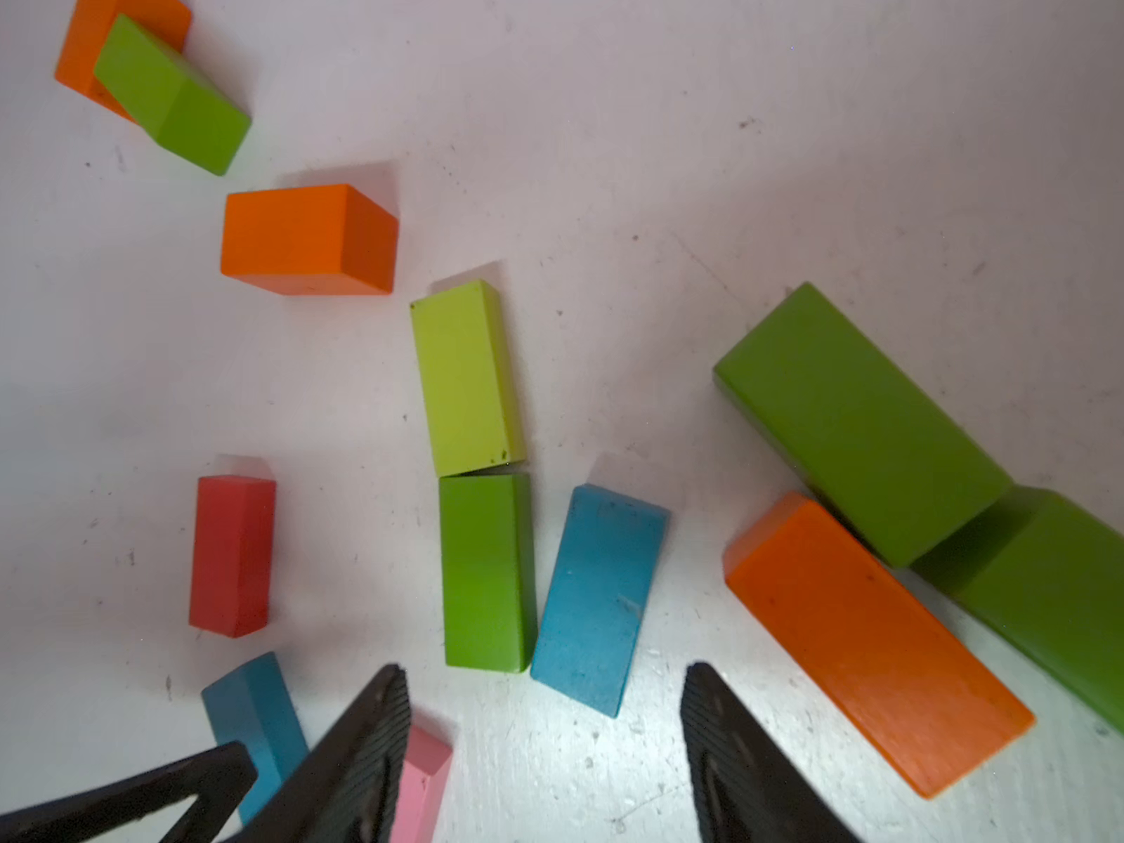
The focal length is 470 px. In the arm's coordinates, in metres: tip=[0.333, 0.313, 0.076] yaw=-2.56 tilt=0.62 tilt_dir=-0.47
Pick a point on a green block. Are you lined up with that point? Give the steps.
Green block: pixel (487, 574)
Where the gripper would land if lowered straight down: (611, 609)
Error right in the image ≈ -0.041 m
Error up in the image ≈ 0.007 m
Image right, in the arm's axes = (cos(yaw), sin(yaw)) = (cos(-2.56), sin(-2.56)) = (-0.836, -0.549)
Image up, in the arm's axes = (-sin(yaw), cos(yaw)) = (0.549, -0.836)
Move = error right × image right + error up × image up = -0.041 × (-0.836, -0.549) + 0.007 × (0.549, -0.836) = (0.038, 0.017) m
Target = tip + move = (0.333, 0.313) + (0.038, 0.017) = (0.371, 0.330) m
Length of the move = √(0.038² + 0.017²) = 0.042 m
Lined up (within 0.02 m)? 0.042 ≥ 0.02, so no
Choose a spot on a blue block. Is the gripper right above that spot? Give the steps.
Blue block: pixel (599, 597)
Where the gripper would land if lowered straight down: (611, 609)
Error right in the image ≈ -0.004 m
Error up in the image ≈ 0.003 m
Image right, in the arm's axes = (cos(yaw), sin(yaw)) = (cos(-2.56), sin(-2.56)) = (-0.836, -0.549)
Image up, in the arm's axes = (-sin(yaw), cos(yaw)) = (0.549, -0.836)
Move = error right × image right + error up × image up = -0.004 × (-0.836, -0.549) + 0.003 × (0.549, -0.836) = (0.005, 0.000) m
Target = tip + move = (0.333, 0.313) + (0.005, 0.000) = (0.338, 0.313) m
Length of the move = √(0.005² + 0.000²) = 0.005 m
Lined up (within 0.02 m)? 0.005 < 0.02, so yes
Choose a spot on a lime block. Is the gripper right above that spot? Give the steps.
Lime block: pixel (467, 380)
Where the gripper would land if lowered straight down: (611, 609)
Error right in the image ≈ -0.049 m
Error up in the image ≈ 0.067 m
Image right, in the arm's axes = (cos(yaw), sin(yaw)) = (cos(-2.56), sin(-2.56)) = (-0.836, -0.549)
Image up, in the arm's axes = (-sin(yaw), cos(yaw)) = (0.549, -0.836)
Move = error right × image right + error up × image up = -0.049 × (-0.836, -0.549) + 0.067 × (0.549, -0.836) = (0.078, -0.029) m
Target = tip + move = (0.333, 0.313) + (0.078, -0.029) = (0.411, 0.284) m
Length of the move = √(0.078² + (-0.029)²) = 0.083 m
Lined up (within 0.02 m)? 0.083 ≥ 0.02, so no
